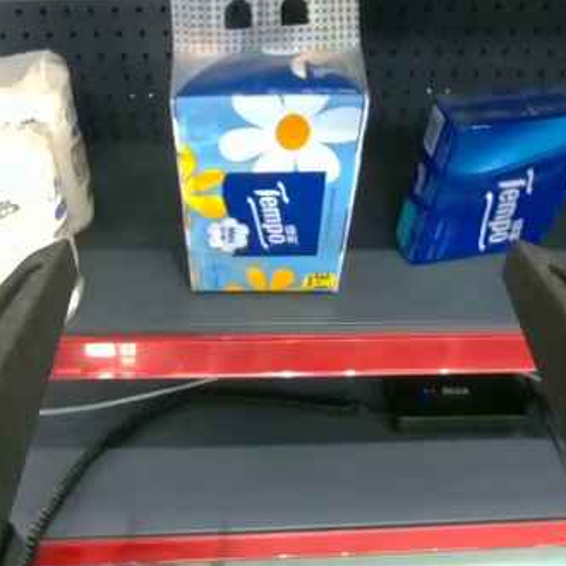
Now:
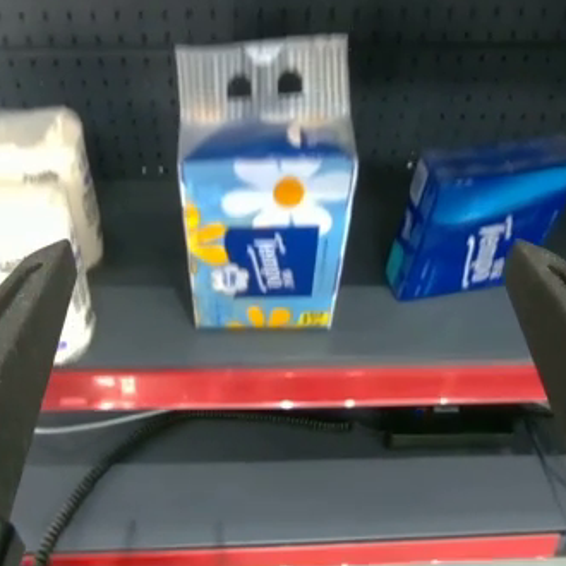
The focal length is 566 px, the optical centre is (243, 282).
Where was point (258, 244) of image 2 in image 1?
[259, 194]
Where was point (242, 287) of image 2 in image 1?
[242, 244]
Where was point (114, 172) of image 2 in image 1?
[106, 133]
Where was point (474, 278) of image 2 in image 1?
[491, 240]
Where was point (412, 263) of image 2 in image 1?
[425, 222]
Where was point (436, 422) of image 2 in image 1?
[445, 403]
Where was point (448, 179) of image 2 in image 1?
[466, 124]
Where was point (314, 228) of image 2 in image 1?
[321, 175]
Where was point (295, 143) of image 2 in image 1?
[300, 76]
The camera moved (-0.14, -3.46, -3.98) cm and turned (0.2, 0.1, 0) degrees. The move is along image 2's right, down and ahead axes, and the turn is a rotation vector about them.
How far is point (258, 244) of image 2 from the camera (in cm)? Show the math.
Match in image 1: (259, 194)
Lens distortion: small
With the camera's turn undone = (259, 194) rotated by (-0.2, -0.1, 0) degrees = (258, 196)
Disparity in y = 196 - 244 = -48 px
Pixels from centre = 196 - 282 = -86 px
Depth = (focal length * move down - pixels from centre * move ahead) / disparity = (566 * (-3.46) - (-86) * (-3.98)) / (-48) = (-1958.36 - 342.28) / (-48) = -2300.64 / (-48) = 47.9 cm
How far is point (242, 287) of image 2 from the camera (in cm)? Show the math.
Match in image 1: (242, 244)
Lens distortion: small
With the camera's turn undone = (242, 244) rotated by (-0.2, -0.1, 0) degrees = (241, 246)
Disparity in y = 246 - 287 = -41 px
Pixels from centre = 246 - 282 = -36 px
Depth = (focal length * move down - pixels from centre * move ahead) / disparity = (566 * (-3.46) - (-36) * (-3.98)) / (-41) = (-1958.36 - 143.28) / (-41) = -2101.64 / (-41) = 51.3 cm
